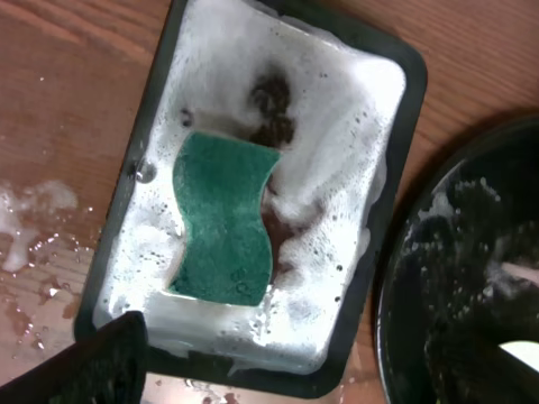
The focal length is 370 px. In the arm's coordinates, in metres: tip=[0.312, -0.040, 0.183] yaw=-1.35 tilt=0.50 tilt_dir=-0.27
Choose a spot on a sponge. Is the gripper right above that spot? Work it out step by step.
Sponge: pixel (220, 219)
Where the gripper would land: (226, 247)
Gap right in the image ≈ -0.005 m
Gap up in the image ≈ 0.020 m
Image right, in the arm's axes = (cos(yaw), sin(yaw)) = (cos(-1.35), sin(-1.35)) = (0.219, -0.976)
Image up, in the arm's axes = (-sin(yaw), cos(yaw)) = (0.976, 0.219)
Move = gap right × image right + gap up × image up = -0.005 × (0.219, -0.976) + 0.020 × (0.976, 0.219) = (0.018, 0.009) m
New position = tip + move = (0.312, -0.040) + (0.018, 0.009) = (0.330, -0.031) m
Distance to move = √(0.018² + 0.009²) = 0.02012 m
Lined up (within 0.02 m)? 0.02012 ≥ 0.02, so no
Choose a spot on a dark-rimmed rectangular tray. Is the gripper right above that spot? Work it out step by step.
Dark-rimmed rectangular tray: pixel (262, 380)
Where the gripper would land: (226, 247)
Gap right in the image ≈ 0.026 m
Gap up in the image ≈ -0.099 m
Image right, in the arm's axes = (cos(yaw), sin(yaw)) = (cos(-1.35), sin(-1.35)) = (0.219, -0.976)
Image up, in the arm's axes = (-sin(yaw), cos(yaw)) = (0.976, 0.219)
Move = gap right × image right + gap up × image up = 0.026 × (0.219, -0.976) + (-0.099) × (0.976, 0.219) = (-0.091, -0.047) m
New position = tip + move = (0.312, -0.040) + (-0.091, -0.047) = (0.221, -0.087) m
Distance to move = √((-0.091)² + (-0.047)²) = 0.102 m
Lined up (within 0.02 m)? 0.102 ≥ 0.02, so no
